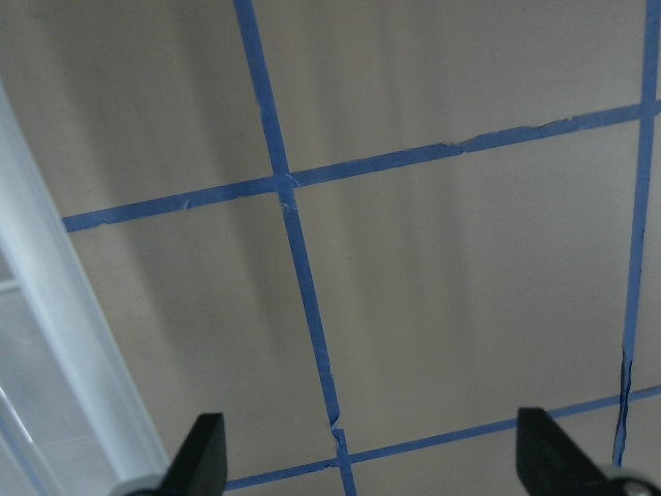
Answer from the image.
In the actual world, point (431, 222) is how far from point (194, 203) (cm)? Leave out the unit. 15.4
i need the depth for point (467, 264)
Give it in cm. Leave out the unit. 33.6
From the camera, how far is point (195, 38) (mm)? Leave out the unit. 263
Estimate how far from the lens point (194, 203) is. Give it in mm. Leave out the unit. 298
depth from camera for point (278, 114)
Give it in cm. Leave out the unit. 28.3
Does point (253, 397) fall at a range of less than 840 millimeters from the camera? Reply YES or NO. YES
